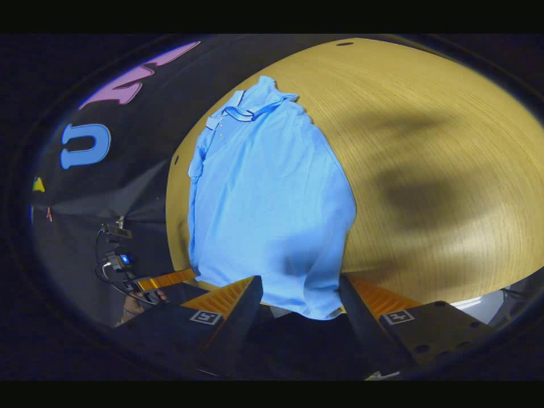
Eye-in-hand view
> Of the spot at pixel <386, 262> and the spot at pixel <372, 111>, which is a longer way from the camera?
The farther one is the spot at pixel <372, 111>.
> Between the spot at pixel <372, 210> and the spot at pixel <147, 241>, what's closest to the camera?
It's the spot at pixel <372, 210>.
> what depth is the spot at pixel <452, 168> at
Around 9.8 cm.
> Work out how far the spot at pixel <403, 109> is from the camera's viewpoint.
About 13.4 cm from the camera.
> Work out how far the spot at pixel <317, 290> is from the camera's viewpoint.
That's 15.7 cm.
